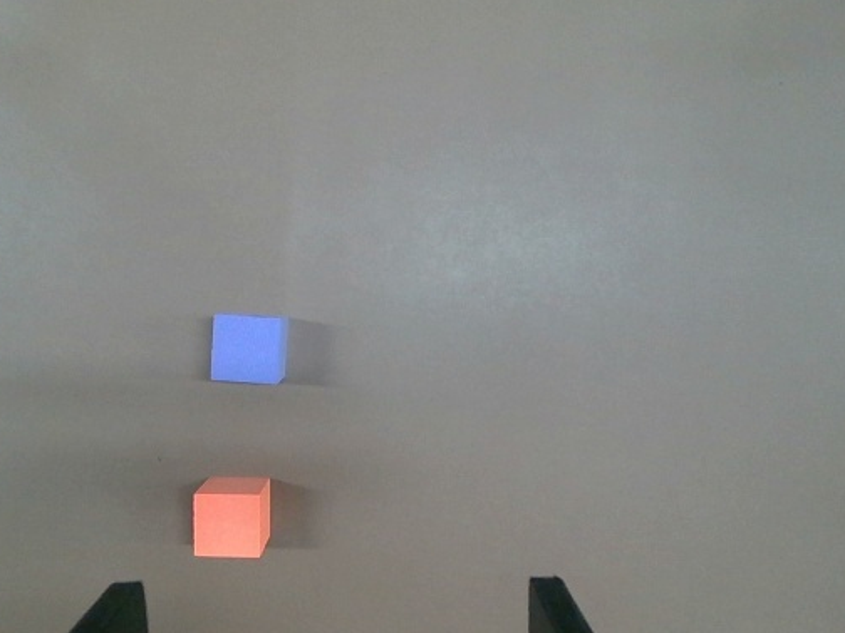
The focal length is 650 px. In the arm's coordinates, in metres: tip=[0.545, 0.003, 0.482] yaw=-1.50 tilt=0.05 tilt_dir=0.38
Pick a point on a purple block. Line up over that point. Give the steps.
Purple block: pixel (247, 350)
Going straight down, the gripper lands at: (373, 379)
Offset right in the image ≈ -0.111 m
Offset up in the image ≈ 0.035 m
Image right, in the arm's axes = (cos(yaw), sin(yaw)) = (cos(-1.50), sin(-1.50)) = (0.071, -0.997)
Image up, in the arm's axes = (-sin(yaw), cos(yaw)) = (0.997, 0.071)
Move = offset right · image right + offset up · image up = -0.111 · (0.071, -0.997) + 0.035 · (0.997, 0.071) = (0.027, 0.113) m
New position = tip + move = (0.545, 0.003) + (0.027, 0.113) = (0.572, 0.116) m
Length of the move = √(0.027² + 0.113²) = 0.116 m
Already lined up (within 0.02 m)? 0.116 ≥ 0.02, so no
